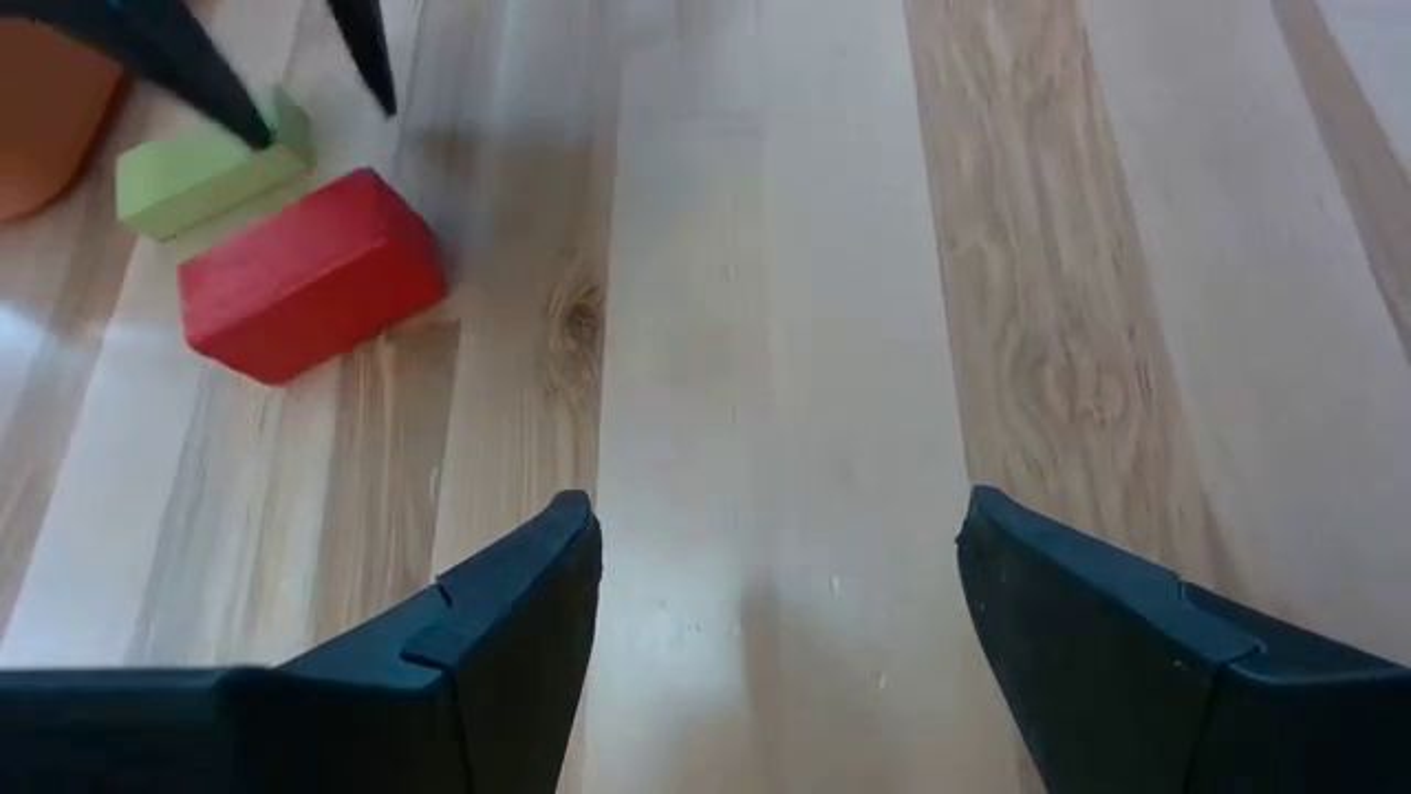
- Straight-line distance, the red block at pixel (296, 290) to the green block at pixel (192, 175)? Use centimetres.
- 9.0 centimetres
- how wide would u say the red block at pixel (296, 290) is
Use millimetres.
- 40 millimetres
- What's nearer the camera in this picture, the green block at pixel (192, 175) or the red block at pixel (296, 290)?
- the red block
